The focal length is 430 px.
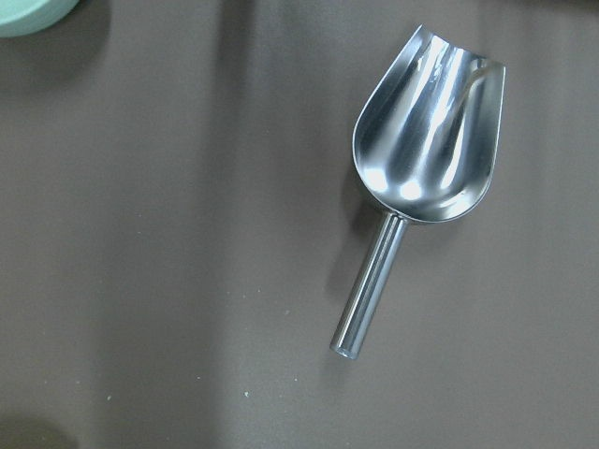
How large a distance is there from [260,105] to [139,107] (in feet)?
0.283

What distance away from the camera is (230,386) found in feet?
1.024

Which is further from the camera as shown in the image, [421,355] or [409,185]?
[421,355]

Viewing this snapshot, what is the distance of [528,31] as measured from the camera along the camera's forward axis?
0.329 m

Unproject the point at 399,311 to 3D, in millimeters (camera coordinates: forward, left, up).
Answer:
(320, -73, -66)

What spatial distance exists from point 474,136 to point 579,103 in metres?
0.106

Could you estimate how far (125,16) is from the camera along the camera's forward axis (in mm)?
311

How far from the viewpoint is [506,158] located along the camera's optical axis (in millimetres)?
326

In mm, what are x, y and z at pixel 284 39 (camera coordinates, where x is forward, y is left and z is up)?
(318, 11, 135)

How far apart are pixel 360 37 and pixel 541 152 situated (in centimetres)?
16.2

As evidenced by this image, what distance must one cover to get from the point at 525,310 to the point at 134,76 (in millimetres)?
336

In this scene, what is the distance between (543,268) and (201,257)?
10.05 inches

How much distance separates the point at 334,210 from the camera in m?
0.318

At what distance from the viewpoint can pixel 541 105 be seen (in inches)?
12.93

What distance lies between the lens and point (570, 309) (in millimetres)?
328

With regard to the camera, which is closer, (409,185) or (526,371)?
(409,185)

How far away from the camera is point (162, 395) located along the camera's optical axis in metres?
0.309

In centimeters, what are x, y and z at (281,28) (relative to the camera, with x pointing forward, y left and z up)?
(31.8, 1.4, 14.3)

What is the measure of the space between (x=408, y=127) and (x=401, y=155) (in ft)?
0.067

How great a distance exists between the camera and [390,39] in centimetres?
32.3
